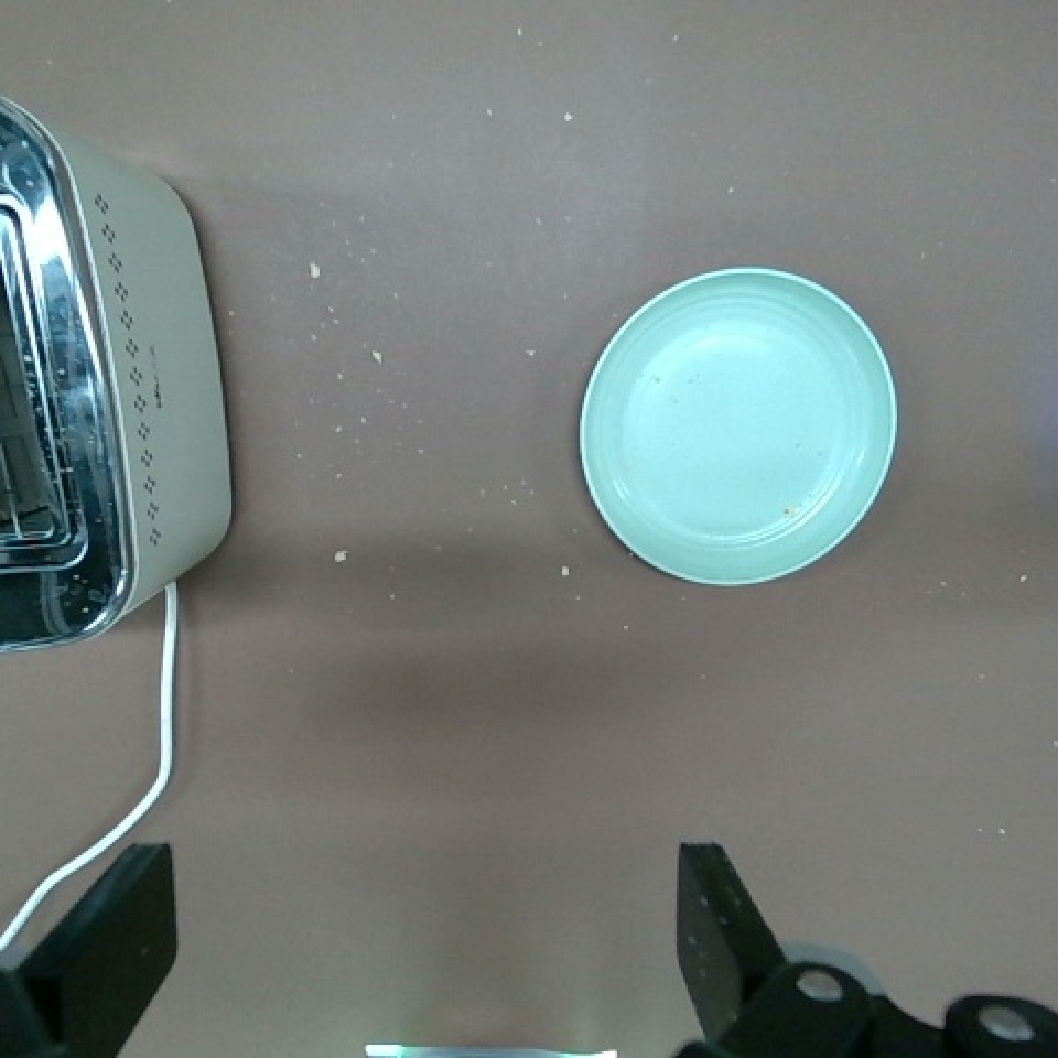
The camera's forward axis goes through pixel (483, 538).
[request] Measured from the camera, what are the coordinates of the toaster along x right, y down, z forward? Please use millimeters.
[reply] (-191, -118, 364)
